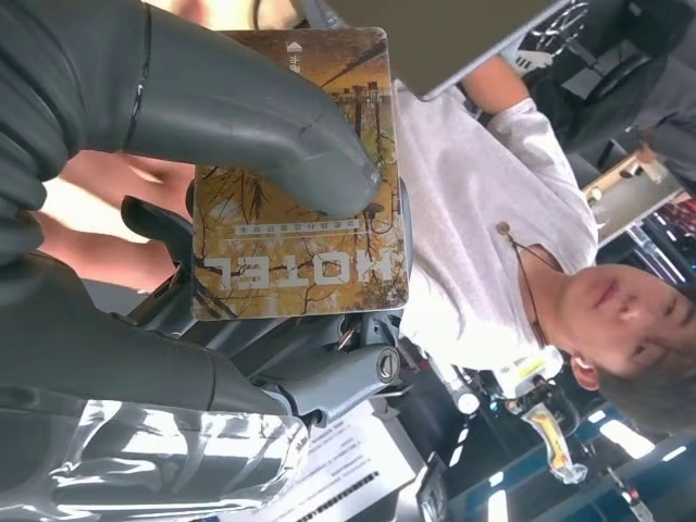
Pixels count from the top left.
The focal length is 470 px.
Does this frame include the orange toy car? No
